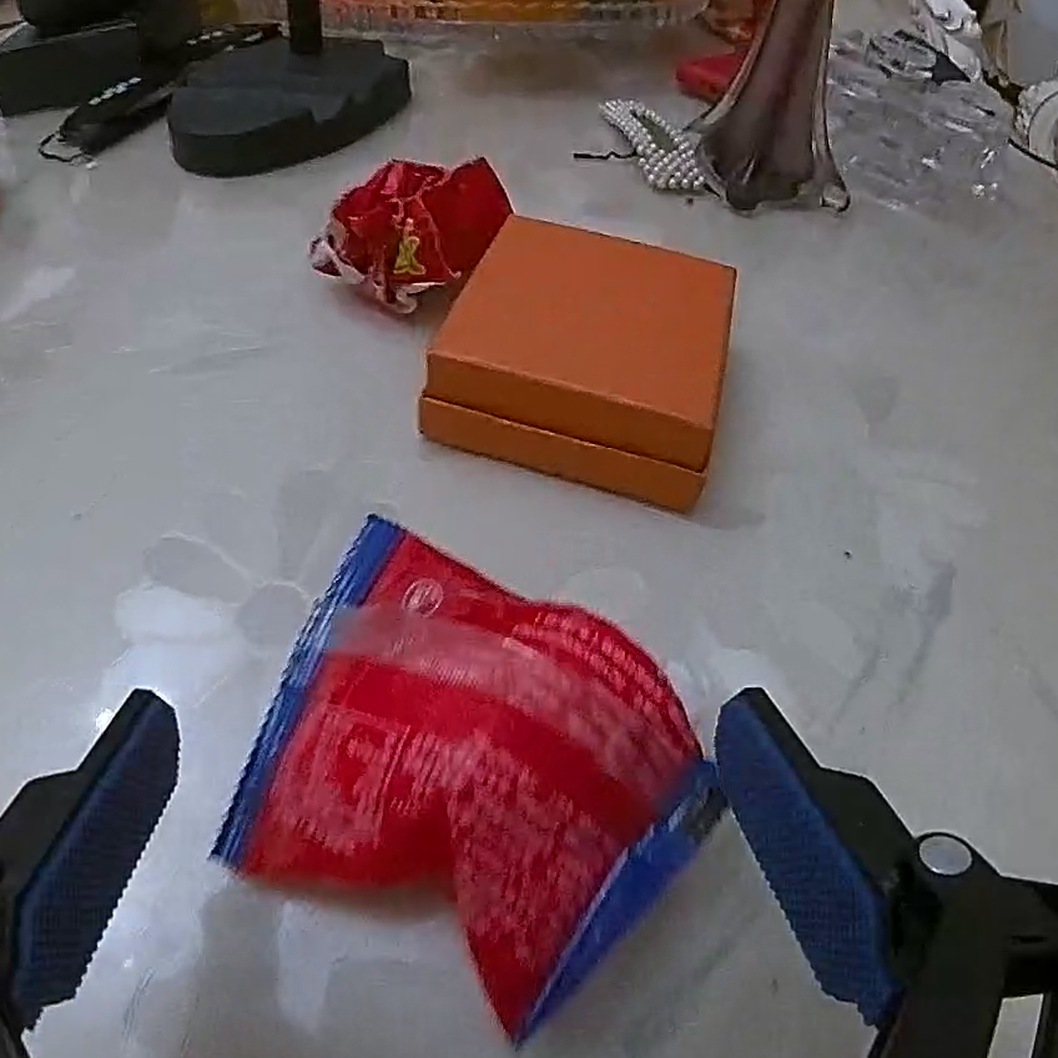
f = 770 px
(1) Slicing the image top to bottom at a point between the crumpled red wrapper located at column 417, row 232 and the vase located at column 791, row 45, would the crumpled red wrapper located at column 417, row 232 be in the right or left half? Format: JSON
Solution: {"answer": "left"}
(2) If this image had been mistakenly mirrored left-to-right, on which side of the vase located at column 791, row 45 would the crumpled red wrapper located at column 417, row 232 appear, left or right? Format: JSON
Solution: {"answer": "right"}
